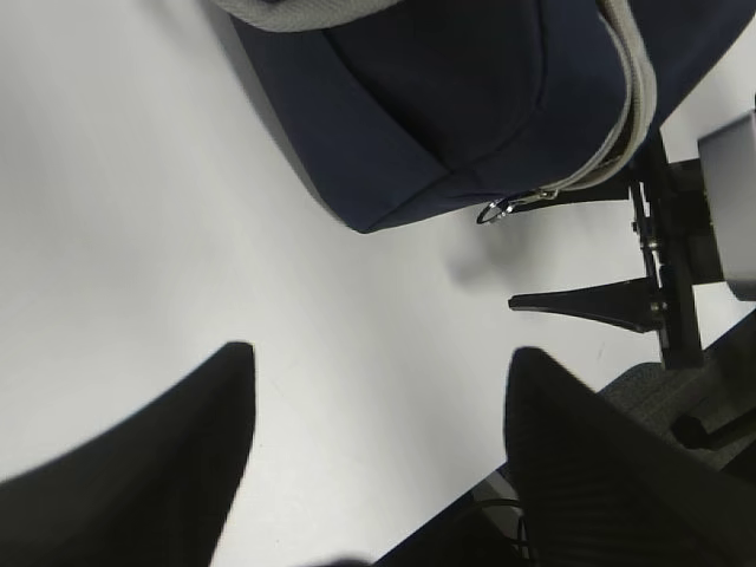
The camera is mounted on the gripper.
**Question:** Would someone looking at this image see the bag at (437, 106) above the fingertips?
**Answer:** Yes

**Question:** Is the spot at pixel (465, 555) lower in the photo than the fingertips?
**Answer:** Yes

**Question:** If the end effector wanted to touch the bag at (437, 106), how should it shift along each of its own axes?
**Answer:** Right: 1.9 cm, up: 5.3 cm and forward: 12.6 cm

